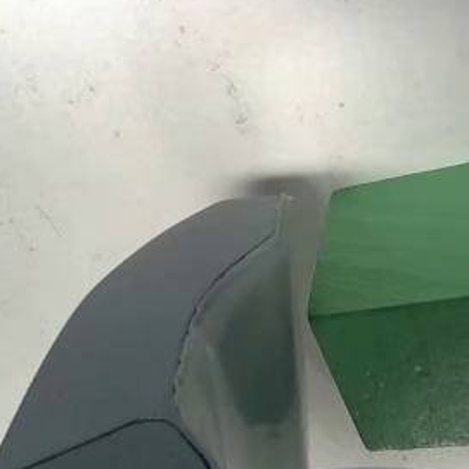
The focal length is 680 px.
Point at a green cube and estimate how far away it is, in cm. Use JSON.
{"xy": [424, 308], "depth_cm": 10.8}
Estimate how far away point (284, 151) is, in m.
0.143
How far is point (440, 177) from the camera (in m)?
0.136
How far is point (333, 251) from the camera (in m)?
0.126
